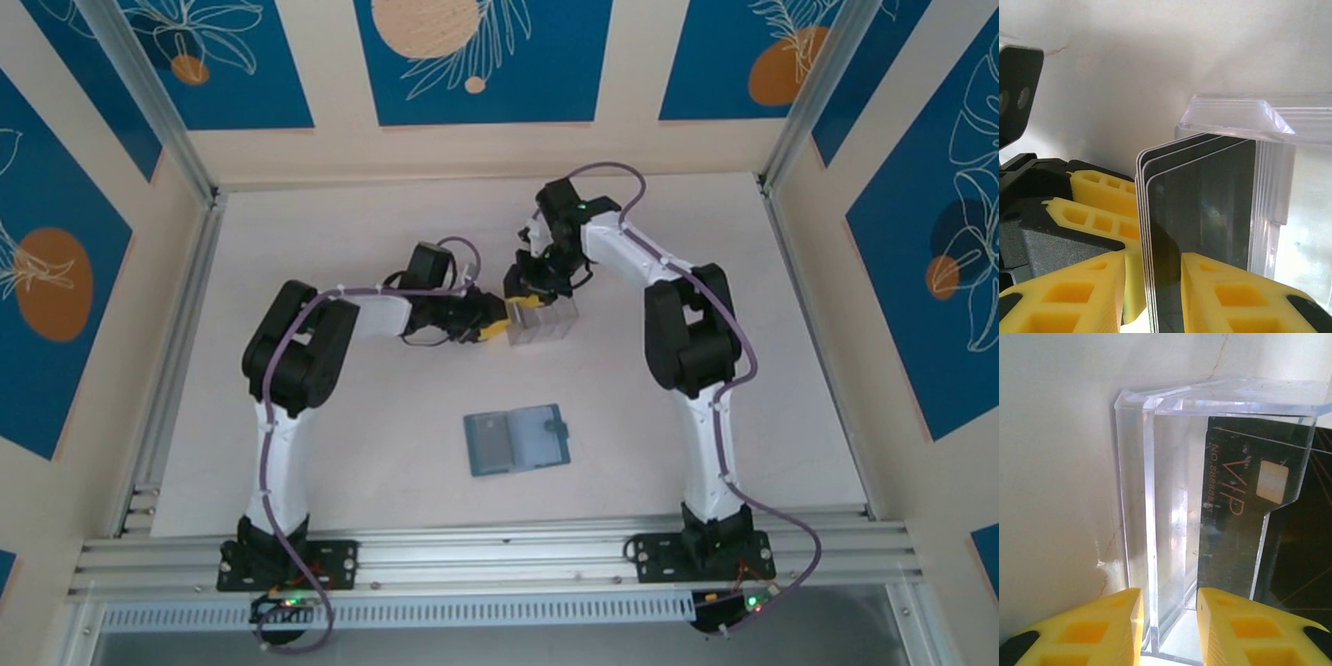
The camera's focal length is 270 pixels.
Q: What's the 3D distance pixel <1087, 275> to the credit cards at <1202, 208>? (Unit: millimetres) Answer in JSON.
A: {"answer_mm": 46}
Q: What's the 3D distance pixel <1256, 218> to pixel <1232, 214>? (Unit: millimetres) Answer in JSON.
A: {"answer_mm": 21}
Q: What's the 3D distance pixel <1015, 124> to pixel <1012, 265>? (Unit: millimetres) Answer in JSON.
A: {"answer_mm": 57}
